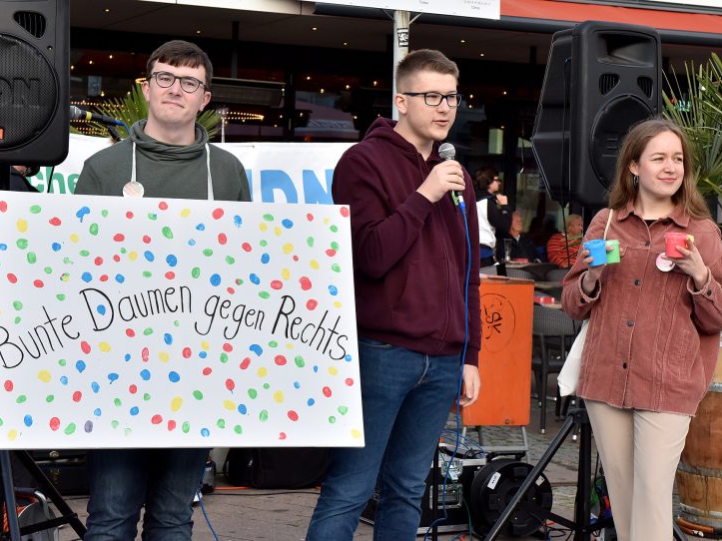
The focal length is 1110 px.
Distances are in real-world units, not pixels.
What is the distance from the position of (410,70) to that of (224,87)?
352 inches

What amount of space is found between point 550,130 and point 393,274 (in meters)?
1.83

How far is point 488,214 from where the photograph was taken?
10422mm

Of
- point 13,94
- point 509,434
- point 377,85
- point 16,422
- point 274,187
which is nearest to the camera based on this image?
point 16,422

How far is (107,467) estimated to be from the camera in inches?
129

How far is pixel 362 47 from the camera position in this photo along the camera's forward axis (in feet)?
47.3

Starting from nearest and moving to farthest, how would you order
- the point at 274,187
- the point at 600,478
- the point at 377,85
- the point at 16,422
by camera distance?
the point at 16,422 < the point at 600,478 < the point at 274,187 < the point at 377,85

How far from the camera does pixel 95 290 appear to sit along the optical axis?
327 centimetres

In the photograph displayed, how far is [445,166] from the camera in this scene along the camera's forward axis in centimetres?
350

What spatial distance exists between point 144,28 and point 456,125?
14.4 ft

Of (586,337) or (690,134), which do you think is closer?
(586,337)

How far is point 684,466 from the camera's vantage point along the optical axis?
530cm

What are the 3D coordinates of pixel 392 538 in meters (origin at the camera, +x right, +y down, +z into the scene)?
(0.11, 0.91, 3.74)

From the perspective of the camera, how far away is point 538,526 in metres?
5.39

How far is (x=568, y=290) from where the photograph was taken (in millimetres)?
4248

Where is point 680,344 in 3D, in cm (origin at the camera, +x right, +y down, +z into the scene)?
(114, 27, 396)

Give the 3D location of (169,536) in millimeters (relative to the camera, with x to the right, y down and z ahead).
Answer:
(-591, 821, 3403)

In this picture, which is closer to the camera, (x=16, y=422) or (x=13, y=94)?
(x=16, y=422)

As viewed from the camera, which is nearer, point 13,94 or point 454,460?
point 13,94

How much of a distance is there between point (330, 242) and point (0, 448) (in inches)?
45.7

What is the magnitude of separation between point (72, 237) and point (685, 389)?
85.4 inches

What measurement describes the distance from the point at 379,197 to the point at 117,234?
2.83ft

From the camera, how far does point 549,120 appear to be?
5.12m
